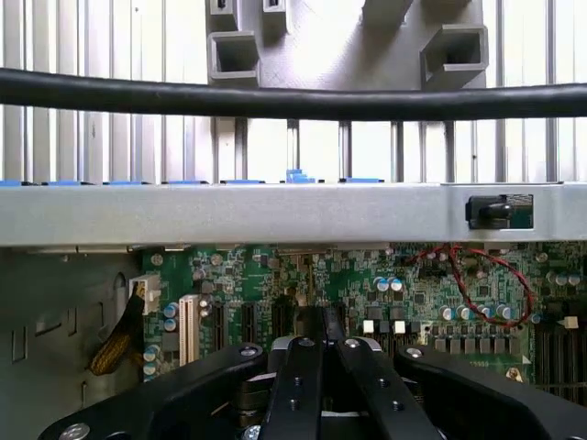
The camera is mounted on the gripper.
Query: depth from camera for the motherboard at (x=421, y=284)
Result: 25.1 centimeters
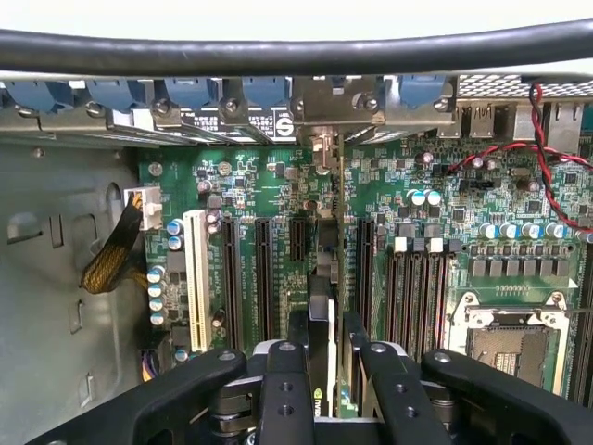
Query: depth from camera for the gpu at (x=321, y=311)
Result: 14.4 centimeters
